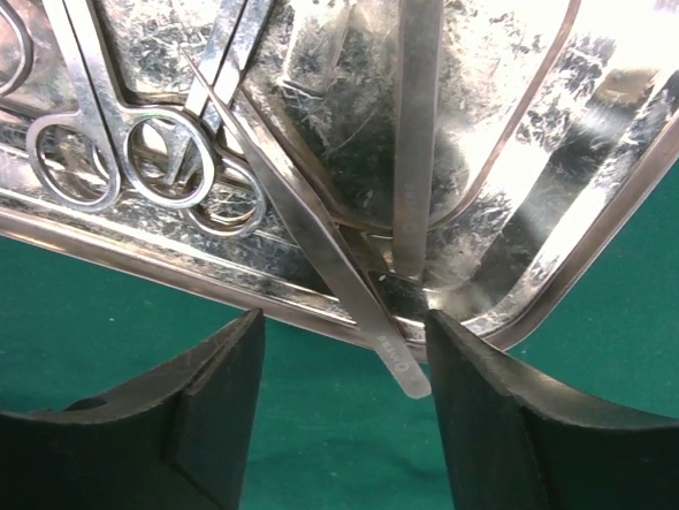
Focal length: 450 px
How long would a straight line from pixel (x=495, y=108) to the shiny steel tray at pixel (x=570, y=200) be? (in metres) Round it.
Answer:
approx. 0.04 meters
Is pixel (x=394, y=386) at less than 0.09 meters from the camera? Answer yes or no.
Answer:
no
What's the range from the camera to the shiny steel tray at pixel (x=570, y=200)? (in metres) Round it.
Answer:
approx. 0.13 meters
What's the distance between pixel (x=668, y=450) and pixel (x=575, y=256)? (in metres) Round it.
Answer:
approx. 0.11 meters
Can you tell how far pixel (x=677, y=88) is from the camera? (in metres) Round it.
Answer:
approx. 0.11 meters
Pixel (x=668, y=450) closer than 0.02 meters to the lens? Answer yes or no.
Answer:
no
